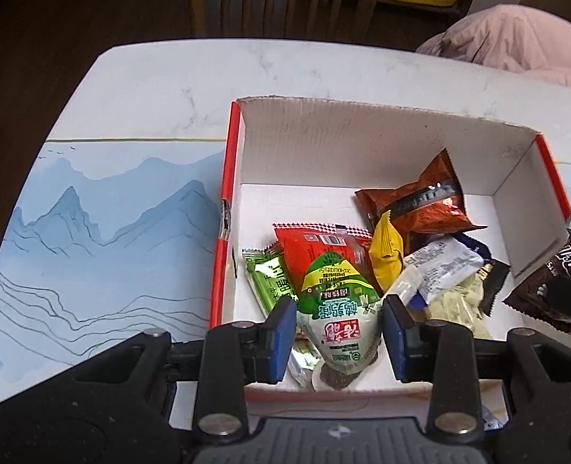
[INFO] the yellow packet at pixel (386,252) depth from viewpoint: 11.6in
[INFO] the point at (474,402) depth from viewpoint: 2.5in
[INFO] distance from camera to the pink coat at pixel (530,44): 25.3in
